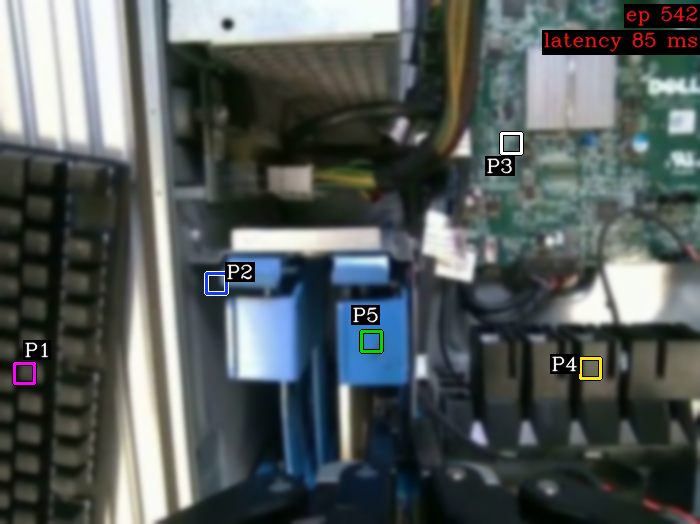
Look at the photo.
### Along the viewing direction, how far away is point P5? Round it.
16 centimeters.

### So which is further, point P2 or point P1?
Point P1.

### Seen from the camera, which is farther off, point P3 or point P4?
Point P3.

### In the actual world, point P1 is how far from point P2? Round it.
21 centimeters.

